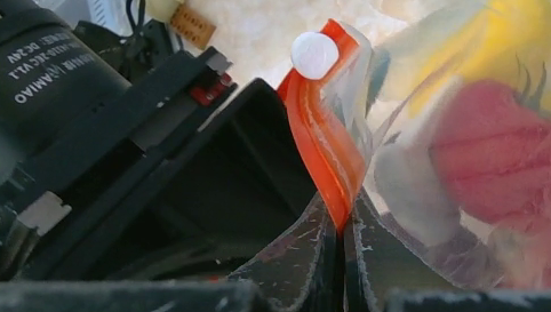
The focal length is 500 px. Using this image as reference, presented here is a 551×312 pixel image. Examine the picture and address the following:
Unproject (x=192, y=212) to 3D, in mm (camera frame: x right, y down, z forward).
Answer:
(-24, 16, 155)

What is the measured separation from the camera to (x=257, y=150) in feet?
0.574

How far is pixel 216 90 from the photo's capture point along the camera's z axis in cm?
17.1

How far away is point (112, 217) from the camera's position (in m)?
0.134

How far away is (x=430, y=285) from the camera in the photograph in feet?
0.244

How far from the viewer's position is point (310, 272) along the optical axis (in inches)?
3.28

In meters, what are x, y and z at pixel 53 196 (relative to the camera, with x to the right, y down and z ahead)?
(-0.050, 0.009, 0.123)

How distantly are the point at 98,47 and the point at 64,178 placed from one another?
1.310ft

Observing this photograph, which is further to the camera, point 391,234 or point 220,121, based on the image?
point 220,121

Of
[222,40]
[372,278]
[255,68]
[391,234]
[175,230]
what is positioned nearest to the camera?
[372,278]

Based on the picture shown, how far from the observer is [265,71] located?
517mm

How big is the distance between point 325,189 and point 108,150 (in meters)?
0.057

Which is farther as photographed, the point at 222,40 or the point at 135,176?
the point at 222,40

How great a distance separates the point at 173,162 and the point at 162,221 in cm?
1.6

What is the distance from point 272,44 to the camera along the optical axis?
51.8 centimetres

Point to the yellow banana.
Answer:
(493,32)

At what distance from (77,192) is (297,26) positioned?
0.400 m

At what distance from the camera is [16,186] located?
125 mm
